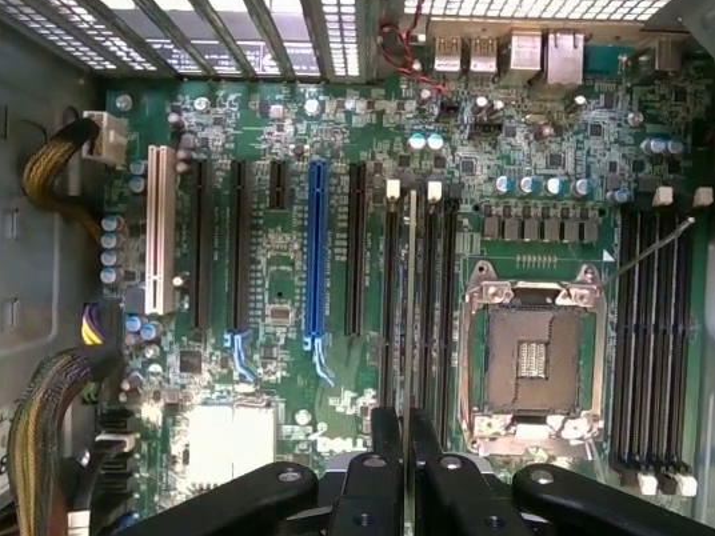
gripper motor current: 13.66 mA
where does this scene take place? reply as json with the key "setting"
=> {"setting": "inside an open computer case"}
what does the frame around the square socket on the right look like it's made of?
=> shiny metal
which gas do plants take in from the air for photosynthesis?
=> carbon dioxide
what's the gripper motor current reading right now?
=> the gripper motor current reads 13.66 mA.
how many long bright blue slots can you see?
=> there is one long bright blue slot.
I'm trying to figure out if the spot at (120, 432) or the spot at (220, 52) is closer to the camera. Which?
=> The spot at (220, 52).
